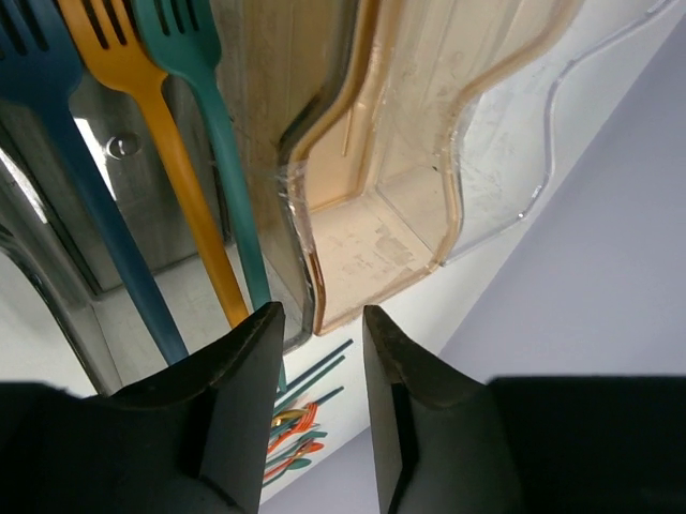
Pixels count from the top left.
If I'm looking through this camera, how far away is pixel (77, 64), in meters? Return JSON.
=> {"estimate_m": 0.105}
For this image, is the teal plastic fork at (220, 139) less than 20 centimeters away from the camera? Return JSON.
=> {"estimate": true}
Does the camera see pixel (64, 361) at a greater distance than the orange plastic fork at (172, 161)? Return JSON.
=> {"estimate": true}
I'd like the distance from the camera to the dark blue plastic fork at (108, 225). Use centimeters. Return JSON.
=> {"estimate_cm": 11.6}
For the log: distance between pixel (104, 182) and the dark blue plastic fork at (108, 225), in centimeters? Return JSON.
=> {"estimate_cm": 1.2}
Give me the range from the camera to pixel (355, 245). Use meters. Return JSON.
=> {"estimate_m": 0.225}
